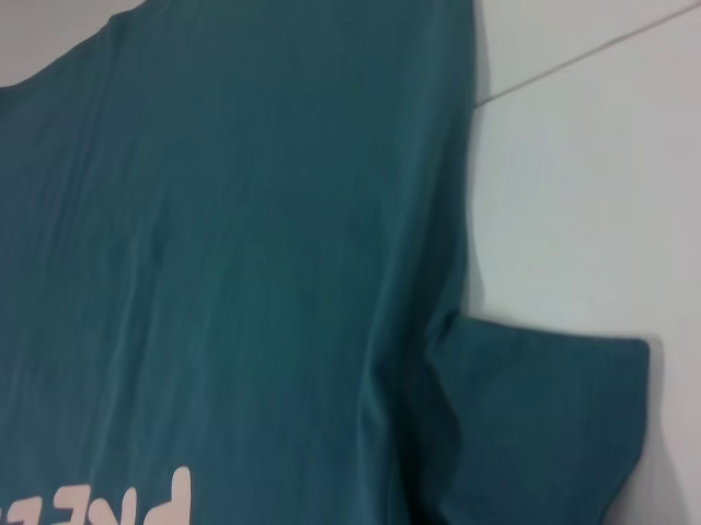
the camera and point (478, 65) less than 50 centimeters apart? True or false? True.
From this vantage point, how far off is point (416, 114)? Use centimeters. 35.8 centimeters.
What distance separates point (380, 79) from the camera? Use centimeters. 39.0 centimeters.
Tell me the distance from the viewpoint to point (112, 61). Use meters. 0.604 meters.
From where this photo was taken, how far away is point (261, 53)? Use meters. 0.475 meters.
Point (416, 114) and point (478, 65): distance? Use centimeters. 4.1 centimeters.
